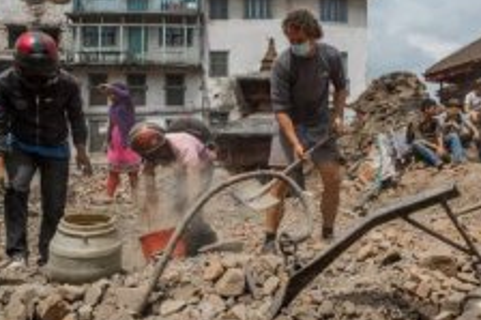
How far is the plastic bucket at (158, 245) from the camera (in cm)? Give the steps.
Opposite edges: (140, 247), (185, 240)
True size ~ 37.7 cm
Apparent size = sqrt((185 - 140)**2 + (247 - 240)**2) = 46 px
Focal length ~ 550 px
Depth = focal length * true size / apparent size = 550 * 37.7 / 46 = 450.8 cm
